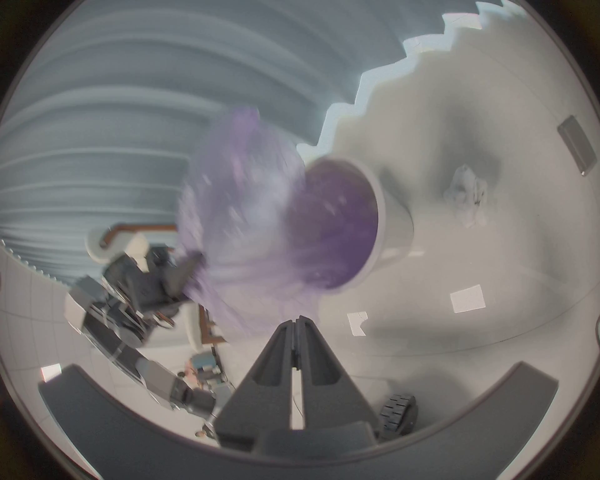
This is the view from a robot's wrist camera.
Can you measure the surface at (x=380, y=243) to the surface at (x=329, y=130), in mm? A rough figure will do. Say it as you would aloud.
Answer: Five hundred sixty-eight millimetres
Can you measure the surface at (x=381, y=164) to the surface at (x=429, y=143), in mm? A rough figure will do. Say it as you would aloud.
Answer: One hundred forty millimetres
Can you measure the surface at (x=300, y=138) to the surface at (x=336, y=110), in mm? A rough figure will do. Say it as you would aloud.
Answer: One hundred eighty-seven millimetres
